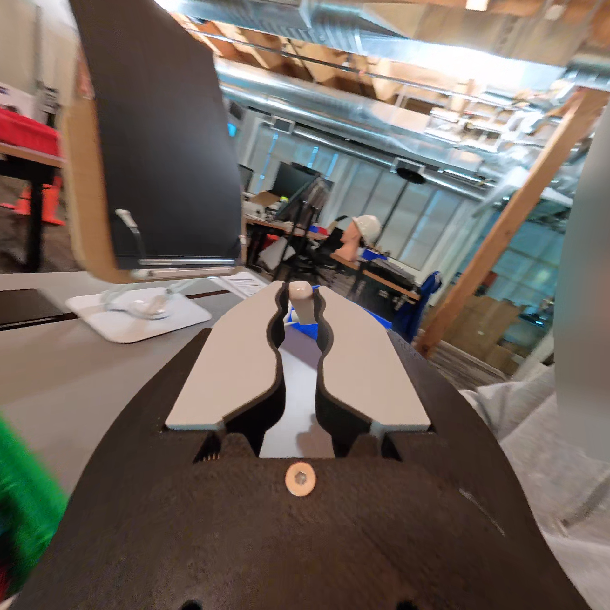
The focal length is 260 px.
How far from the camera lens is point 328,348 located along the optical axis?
0.087 metres

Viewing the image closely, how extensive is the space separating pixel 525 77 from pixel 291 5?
2.083 meters

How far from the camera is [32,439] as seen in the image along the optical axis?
0.266m

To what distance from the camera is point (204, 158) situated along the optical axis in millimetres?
486

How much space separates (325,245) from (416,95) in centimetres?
301.0

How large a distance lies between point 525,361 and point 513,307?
799 mm

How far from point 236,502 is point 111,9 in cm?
59.6

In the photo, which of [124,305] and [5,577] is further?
[124,305]

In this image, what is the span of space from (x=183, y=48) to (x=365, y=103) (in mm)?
5004

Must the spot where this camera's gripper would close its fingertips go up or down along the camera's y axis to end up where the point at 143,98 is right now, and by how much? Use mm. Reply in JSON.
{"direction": "up", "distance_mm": 299}

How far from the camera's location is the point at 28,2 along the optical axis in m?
3.886

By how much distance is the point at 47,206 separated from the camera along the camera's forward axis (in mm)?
2266

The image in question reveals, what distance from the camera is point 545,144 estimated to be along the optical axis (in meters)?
3.155

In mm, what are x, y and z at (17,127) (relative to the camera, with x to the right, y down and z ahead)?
(-1316, -815, 1173)

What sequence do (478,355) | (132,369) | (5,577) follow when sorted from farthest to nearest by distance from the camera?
1. (478,355)
2. (132,369)
3. (5,577)

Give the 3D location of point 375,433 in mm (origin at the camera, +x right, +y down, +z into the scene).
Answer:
(17, 32, 63)

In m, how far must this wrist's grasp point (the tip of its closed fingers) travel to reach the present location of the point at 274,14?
3.705

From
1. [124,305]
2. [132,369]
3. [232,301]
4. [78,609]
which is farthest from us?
[232,301]

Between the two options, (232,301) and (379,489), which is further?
(232,301)

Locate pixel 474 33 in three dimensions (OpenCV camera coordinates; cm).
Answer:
(130.2, -208.1, 196.2)

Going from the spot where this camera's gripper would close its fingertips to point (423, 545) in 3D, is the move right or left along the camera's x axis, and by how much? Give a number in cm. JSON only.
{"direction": "right", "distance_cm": 2.1}

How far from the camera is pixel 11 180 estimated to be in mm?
2882

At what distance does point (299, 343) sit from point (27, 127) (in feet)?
5.456

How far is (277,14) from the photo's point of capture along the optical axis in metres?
2.488

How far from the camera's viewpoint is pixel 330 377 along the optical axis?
2.99 inches

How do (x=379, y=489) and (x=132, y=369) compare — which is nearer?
(x=379, y=489)

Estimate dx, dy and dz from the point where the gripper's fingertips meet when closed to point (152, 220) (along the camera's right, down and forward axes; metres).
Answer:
(-0.235, -0.122, 0.251)
